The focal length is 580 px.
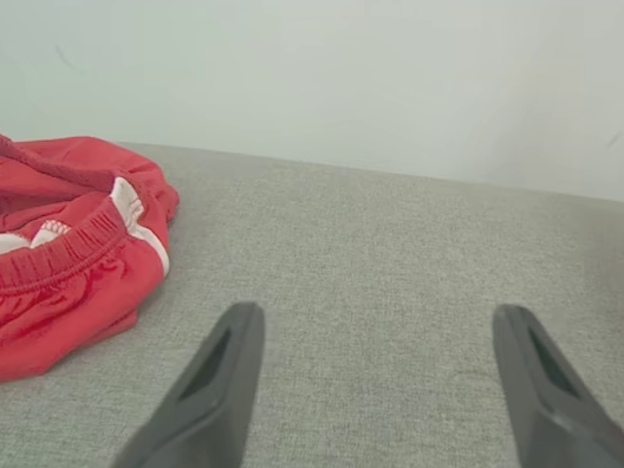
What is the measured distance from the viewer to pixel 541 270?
1.028 ft

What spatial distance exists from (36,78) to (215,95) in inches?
7.35

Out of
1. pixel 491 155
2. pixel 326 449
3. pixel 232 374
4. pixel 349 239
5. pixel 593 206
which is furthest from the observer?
pixel 491 155

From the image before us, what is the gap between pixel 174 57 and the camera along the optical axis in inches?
23.67

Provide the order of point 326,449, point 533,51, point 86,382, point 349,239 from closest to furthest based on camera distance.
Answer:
1. point 326,449
2. point 86,382
3. point 349,239
4. point 533,51

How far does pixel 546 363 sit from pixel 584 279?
24.7 centimetres

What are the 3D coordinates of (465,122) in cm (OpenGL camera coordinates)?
(16.1, 11.7, -60.3)

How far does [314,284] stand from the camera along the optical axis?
29.1 centimetres

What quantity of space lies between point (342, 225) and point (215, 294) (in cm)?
10.2

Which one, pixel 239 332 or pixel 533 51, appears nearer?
pixel 239 332

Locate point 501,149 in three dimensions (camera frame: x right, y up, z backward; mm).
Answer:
(204, 92, -611)

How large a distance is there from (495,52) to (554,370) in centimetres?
54.2

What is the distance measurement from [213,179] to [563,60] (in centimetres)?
38.0

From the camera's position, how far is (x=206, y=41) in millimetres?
592

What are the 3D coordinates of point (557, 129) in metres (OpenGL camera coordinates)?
(0.258, 0.111, -0.595)

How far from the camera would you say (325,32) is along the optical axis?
1.895 ft

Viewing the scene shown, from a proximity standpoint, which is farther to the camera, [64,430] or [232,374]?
[64,430]

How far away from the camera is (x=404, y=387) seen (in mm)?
231

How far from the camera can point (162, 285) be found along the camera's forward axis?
0.288 m

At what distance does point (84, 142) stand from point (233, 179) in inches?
3.86

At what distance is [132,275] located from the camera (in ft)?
0.868

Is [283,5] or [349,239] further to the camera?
[283,5]

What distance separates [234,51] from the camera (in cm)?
59.4
